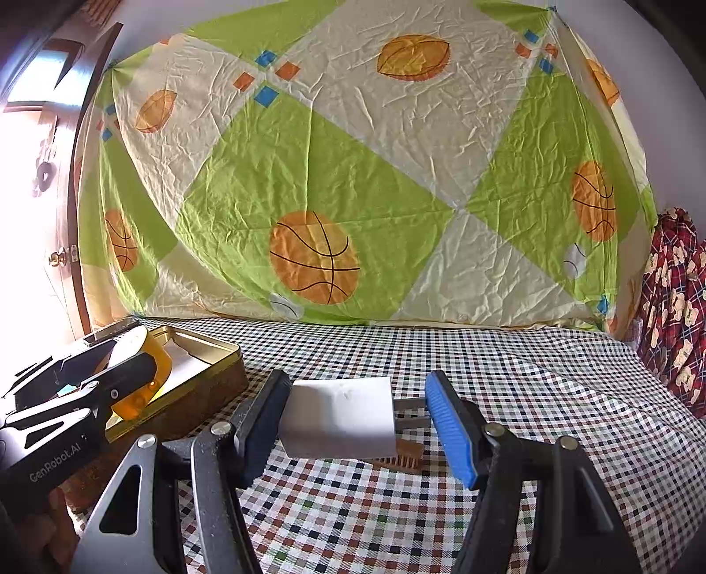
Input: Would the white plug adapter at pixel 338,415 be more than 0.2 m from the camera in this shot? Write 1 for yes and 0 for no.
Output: 0
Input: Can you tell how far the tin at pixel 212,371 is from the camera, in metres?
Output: 0.250
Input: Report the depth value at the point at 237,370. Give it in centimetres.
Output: 28.5
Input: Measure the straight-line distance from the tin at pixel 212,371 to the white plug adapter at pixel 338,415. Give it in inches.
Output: 8.3
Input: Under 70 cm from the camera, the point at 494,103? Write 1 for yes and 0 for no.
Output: 1
